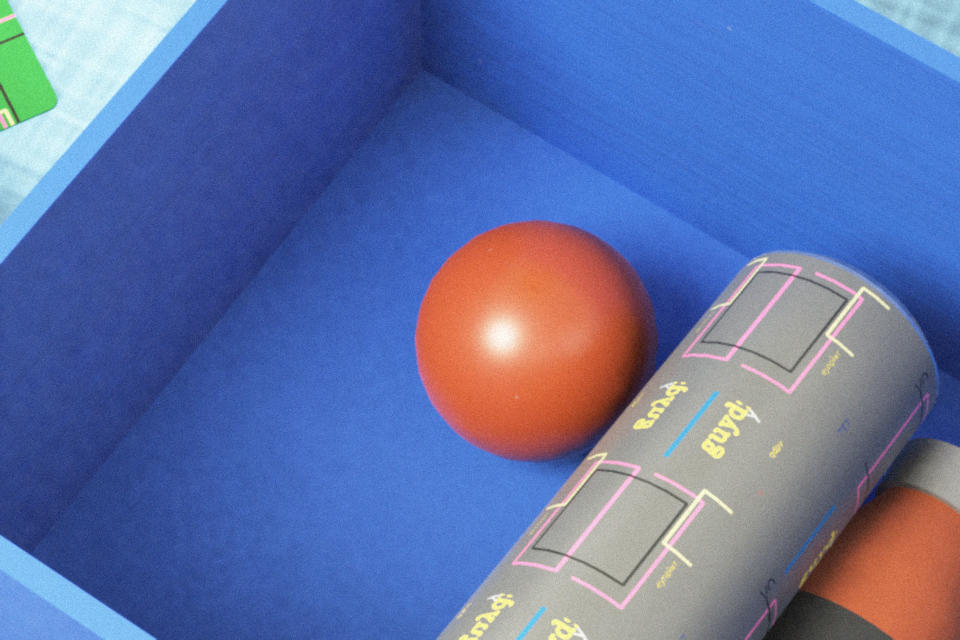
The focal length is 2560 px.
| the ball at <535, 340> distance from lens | 57.1 cm. |
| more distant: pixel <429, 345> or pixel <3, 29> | Pixel <3, 29>. |
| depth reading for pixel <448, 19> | 63.6 cm. |
